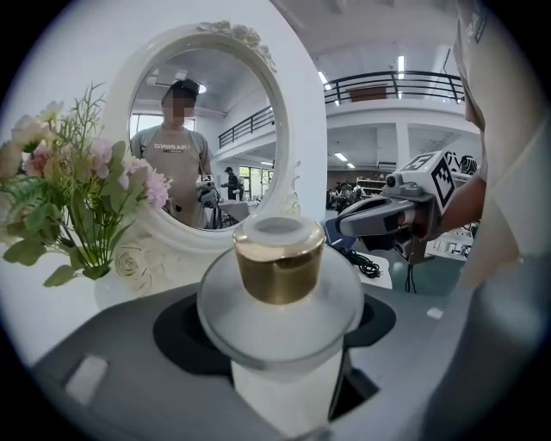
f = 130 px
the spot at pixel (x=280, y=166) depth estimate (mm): 458
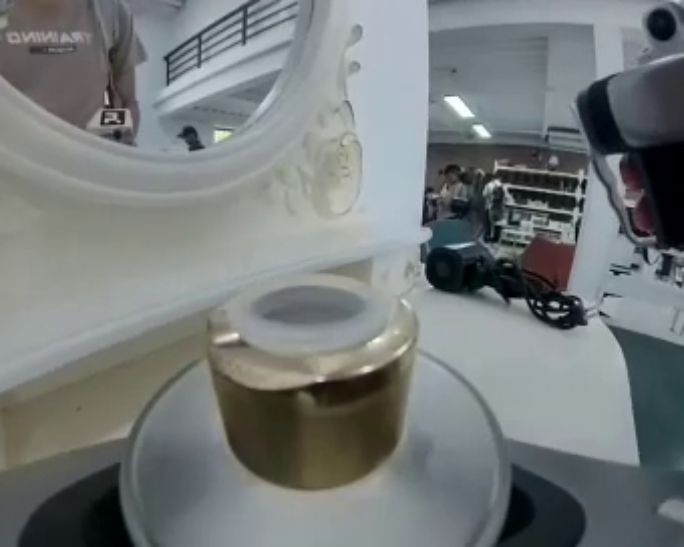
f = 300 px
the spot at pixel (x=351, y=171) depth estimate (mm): 461
